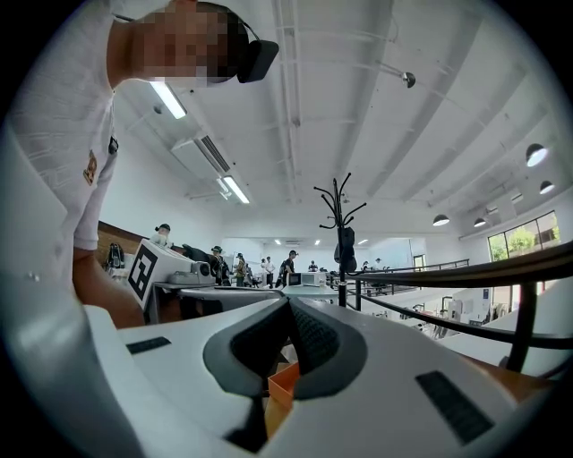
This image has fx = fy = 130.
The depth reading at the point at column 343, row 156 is 3.12 m.
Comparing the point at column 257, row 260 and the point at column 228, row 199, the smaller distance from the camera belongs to the point at column 228, row 199.
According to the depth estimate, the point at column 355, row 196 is 4.56 m from the camera.
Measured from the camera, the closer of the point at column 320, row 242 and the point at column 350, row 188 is the point at column 350, row 188.
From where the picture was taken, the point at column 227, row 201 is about 4.66 m away.
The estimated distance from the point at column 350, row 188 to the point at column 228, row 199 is 4.22 m.
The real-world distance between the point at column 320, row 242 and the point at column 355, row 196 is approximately 2.16 m.
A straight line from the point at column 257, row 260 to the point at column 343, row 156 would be 4.53 m long.
